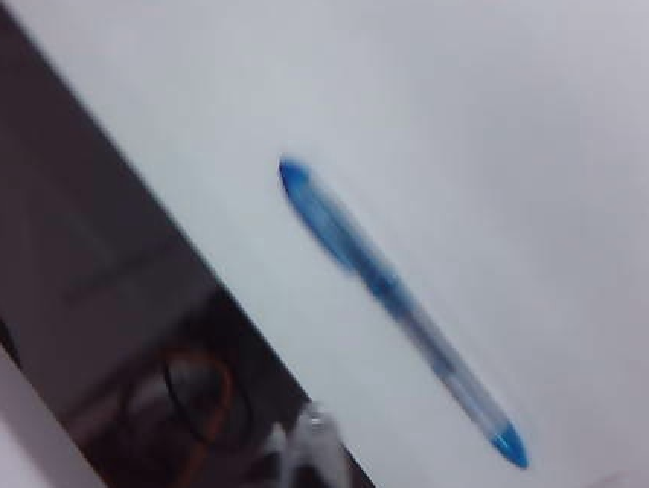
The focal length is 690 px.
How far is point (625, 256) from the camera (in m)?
0.257
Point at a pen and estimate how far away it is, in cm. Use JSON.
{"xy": [398, 308], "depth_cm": 28.1}
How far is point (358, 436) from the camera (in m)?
0.295
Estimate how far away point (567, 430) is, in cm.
27.2
